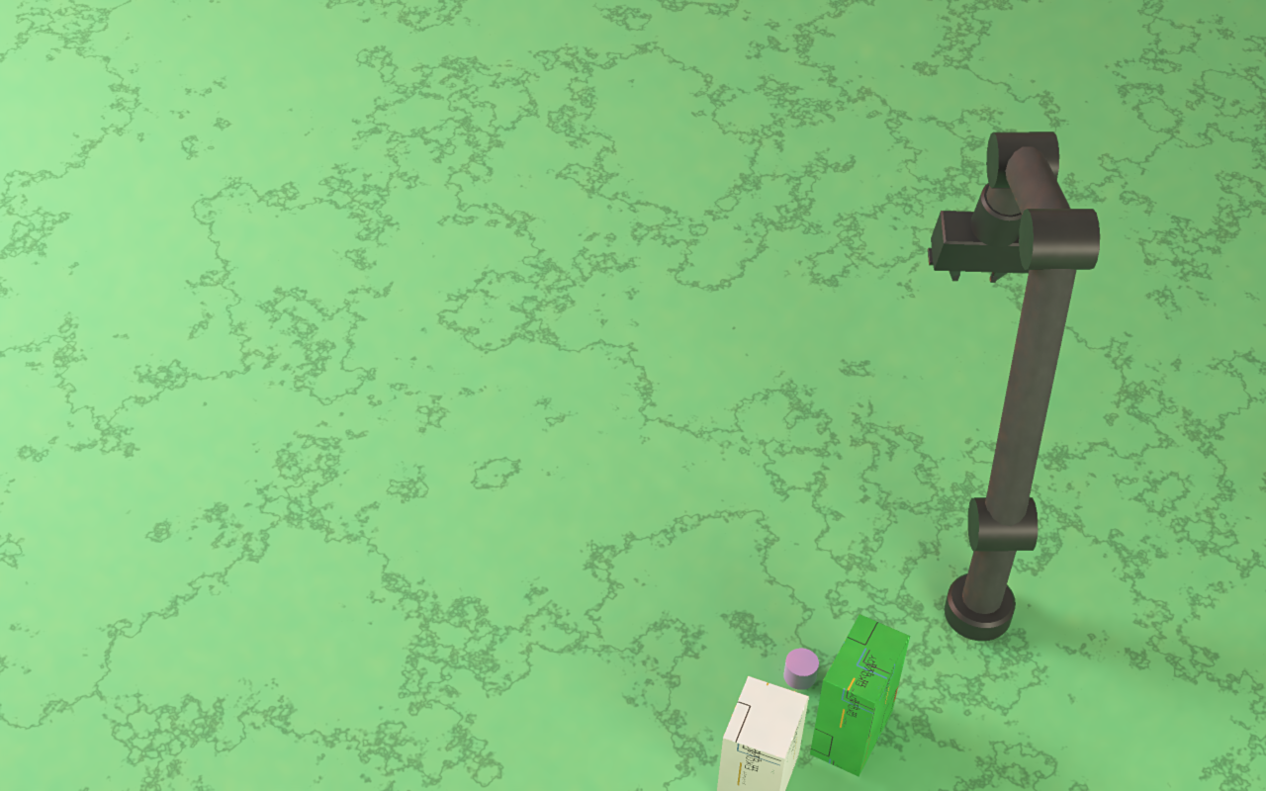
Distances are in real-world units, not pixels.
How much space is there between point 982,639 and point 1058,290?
512 millimetres

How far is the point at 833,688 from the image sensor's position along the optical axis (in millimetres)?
2091

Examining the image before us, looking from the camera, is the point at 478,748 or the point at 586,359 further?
the point at 586,359

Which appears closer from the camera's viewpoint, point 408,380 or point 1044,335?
point 1044,335

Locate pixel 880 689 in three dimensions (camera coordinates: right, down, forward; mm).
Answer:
(257, 305, 2083)

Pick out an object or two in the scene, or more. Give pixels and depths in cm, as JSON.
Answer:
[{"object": "cylinder", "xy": [801, 668], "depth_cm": 224.2}]

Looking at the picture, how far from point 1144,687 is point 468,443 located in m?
0.853

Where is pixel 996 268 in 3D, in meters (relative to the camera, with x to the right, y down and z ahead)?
(0.412, -0.144, 2.274)

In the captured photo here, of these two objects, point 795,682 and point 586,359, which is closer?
point 795,682

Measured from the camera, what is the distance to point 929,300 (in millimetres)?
2658

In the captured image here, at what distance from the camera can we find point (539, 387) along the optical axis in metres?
2.541

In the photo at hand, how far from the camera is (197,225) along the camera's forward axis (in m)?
2.712

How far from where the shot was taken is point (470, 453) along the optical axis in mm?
2467

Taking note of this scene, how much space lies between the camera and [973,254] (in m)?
2.248

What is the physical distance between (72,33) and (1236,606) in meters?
1.830

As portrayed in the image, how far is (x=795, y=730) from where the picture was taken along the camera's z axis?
2085 mm

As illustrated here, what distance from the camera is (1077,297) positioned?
105.09 inches

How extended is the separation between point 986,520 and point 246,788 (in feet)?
2.780
